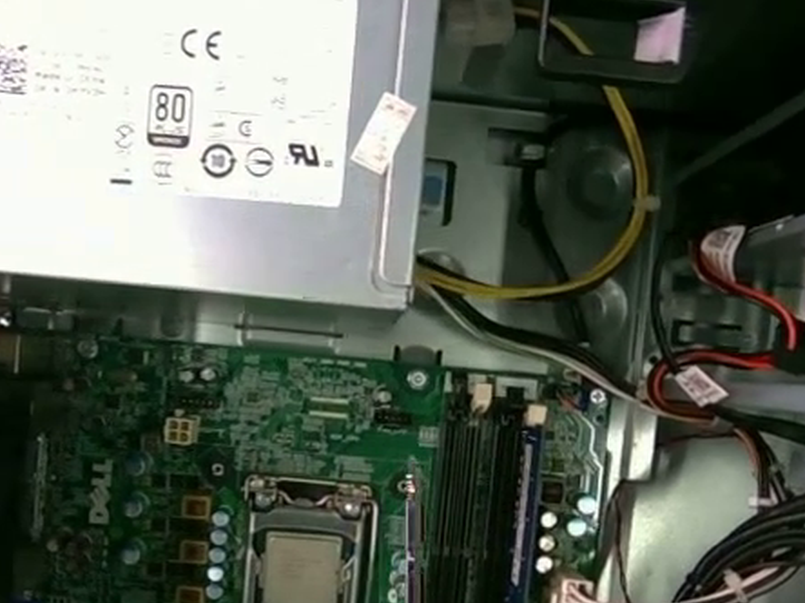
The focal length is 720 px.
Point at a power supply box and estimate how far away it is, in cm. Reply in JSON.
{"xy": [171, 127], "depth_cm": 14.3}
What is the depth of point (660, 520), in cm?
31.0
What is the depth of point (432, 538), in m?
0.29
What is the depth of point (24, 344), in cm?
26.4
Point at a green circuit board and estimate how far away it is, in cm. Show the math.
Pixel: (164, 437)
Edge pixels: (33, 536), (405, 566)
Span in pixels = sqrt((405 - 33)^2 + (566 - 536)^2) = 373 px
True span: about 15.2 cm
Distance = focal length * true span / span in pixels = 720 * 15.2 / 373 = 29.3 cm
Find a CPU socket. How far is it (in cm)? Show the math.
Pixel: (312, 527)
Edge pixels: (246, 562), (360, 569)
Span in pixels = sqrt((360 - 246)^2 + (569 - 562)^2) = 114 px
True span: about 4.6 cm
Distance = focal length * true span / span in pixels = 720 * 4.6 / 114 = 29.1 cm
